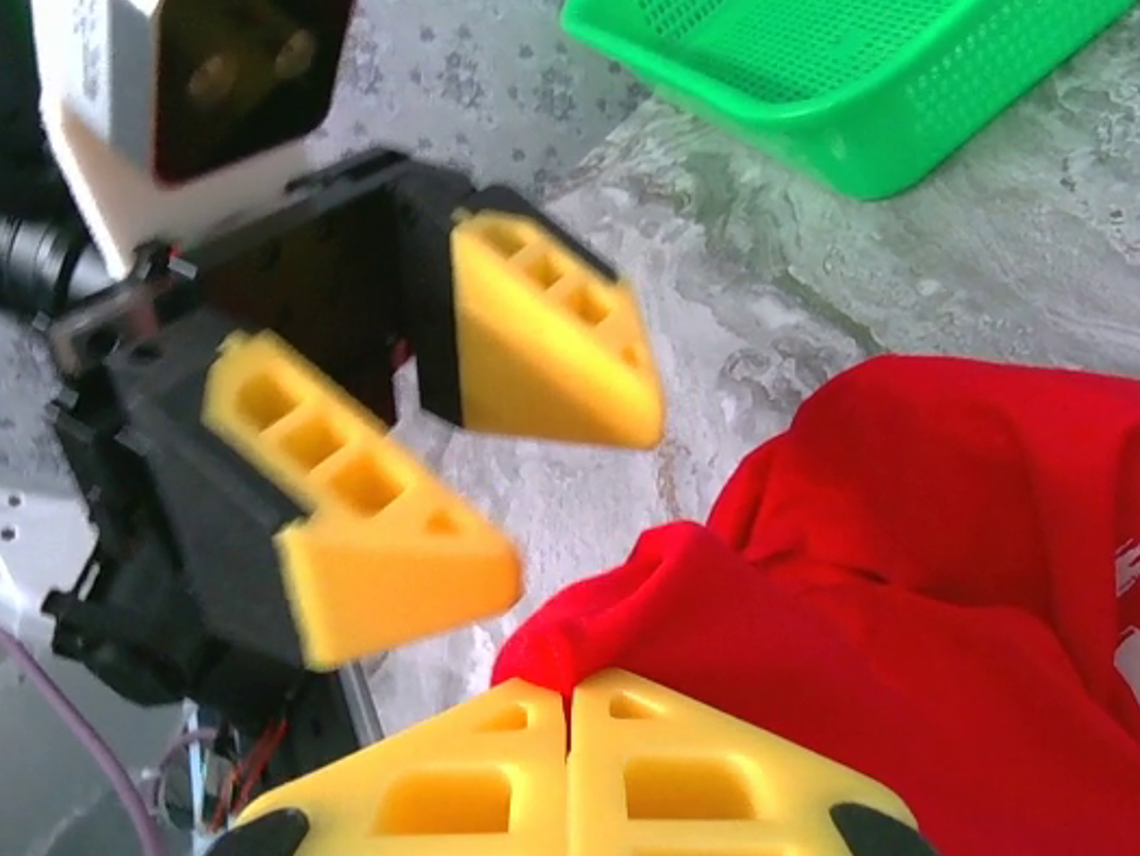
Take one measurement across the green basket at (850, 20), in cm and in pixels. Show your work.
Real size ≈ 32.7 cm
Opposite edges: (574, 34), (1093, 34)
Apparent size = 1093 - 574 = 519 px
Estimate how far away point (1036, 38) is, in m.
0.43
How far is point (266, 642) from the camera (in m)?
0.15
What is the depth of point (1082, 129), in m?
0.43
